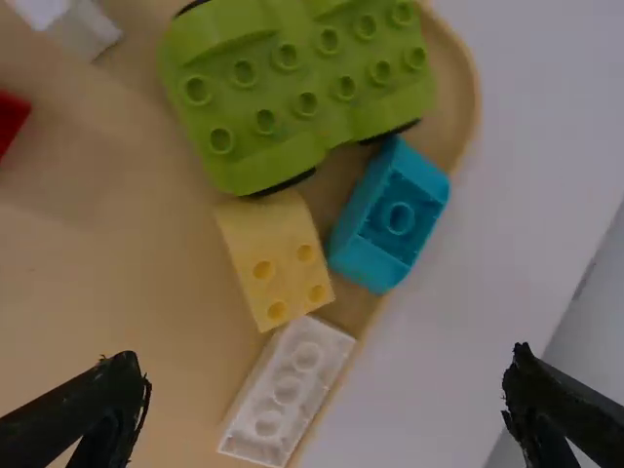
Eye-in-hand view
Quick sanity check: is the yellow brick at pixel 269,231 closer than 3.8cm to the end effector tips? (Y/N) N
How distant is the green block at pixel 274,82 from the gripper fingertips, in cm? 9.3cm
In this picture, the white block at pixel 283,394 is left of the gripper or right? Left
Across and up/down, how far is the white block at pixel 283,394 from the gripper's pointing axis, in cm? Left 1.6cm / down 5.5cm
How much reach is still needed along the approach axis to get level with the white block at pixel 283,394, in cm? 4.3cm
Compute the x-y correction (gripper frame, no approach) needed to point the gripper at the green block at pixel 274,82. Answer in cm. Left 1.6cm / up 6.3cm
